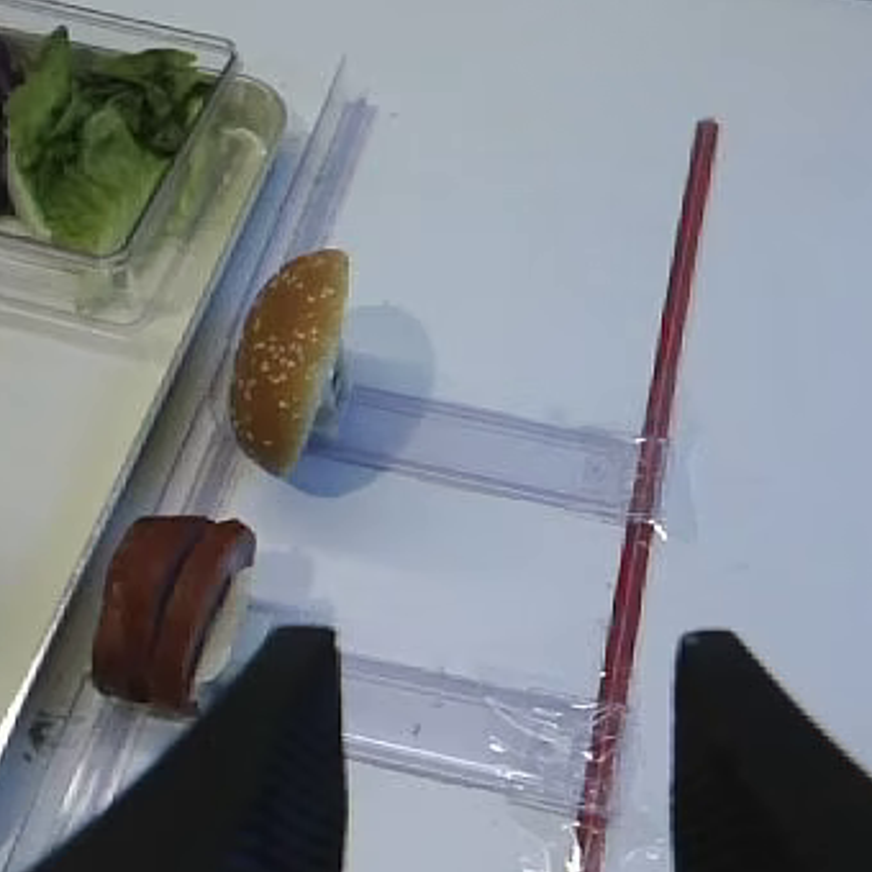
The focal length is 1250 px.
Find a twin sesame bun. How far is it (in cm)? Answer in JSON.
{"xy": [293, 319], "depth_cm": 43.0}
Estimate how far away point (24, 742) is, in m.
0.43
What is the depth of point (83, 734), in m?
0.43
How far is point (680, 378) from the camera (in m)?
0.53
